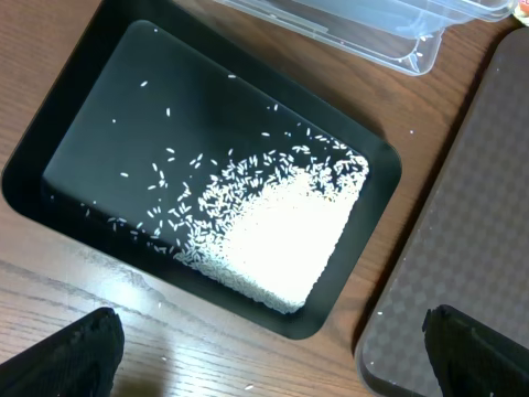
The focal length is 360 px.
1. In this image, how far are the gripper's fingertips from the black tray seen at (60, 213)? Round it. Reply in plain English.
Straight-line range from the fingertips to the black tray seen at (60, 213): 26cm.
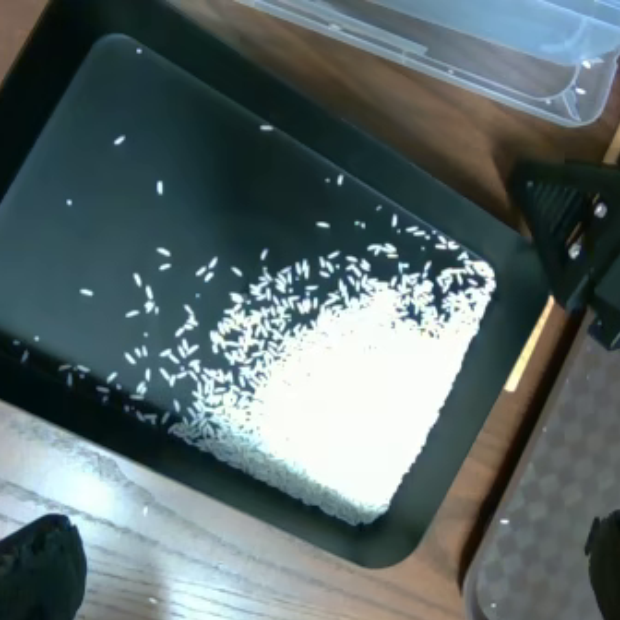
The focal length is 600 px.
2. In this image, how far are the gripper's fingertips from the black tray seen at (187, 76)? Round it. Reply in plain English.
Straight-line range from the fingertips to the black tray seen at (187, 76): 28cm.
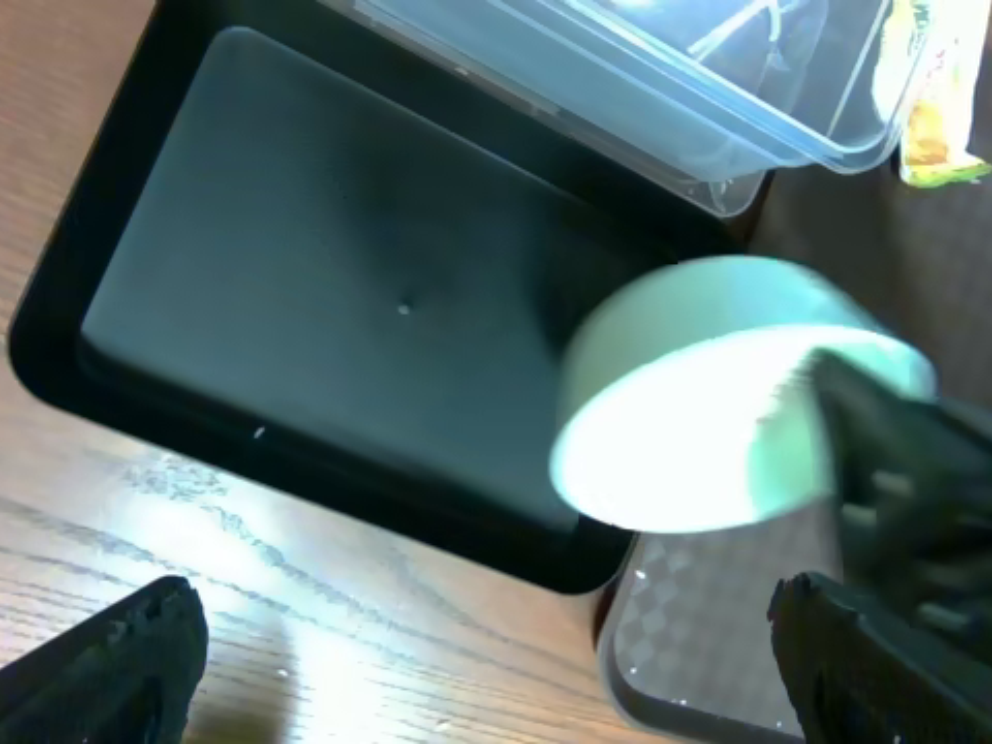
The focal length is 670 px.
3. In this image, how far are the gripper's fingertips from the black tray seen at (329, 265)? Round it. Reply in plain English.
Straight-line range from the fingertips to the black tray seen at (329, 265): 24cm.
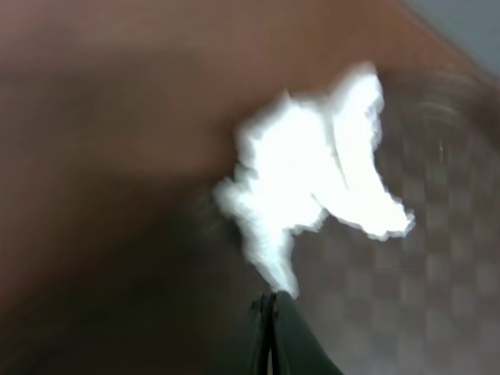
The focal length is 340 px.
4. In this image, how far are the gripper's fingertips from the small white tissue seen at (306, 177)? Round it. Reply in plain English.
Straight-line range from the fingertips to the small white tissue seen at (306, 177): 6cm.
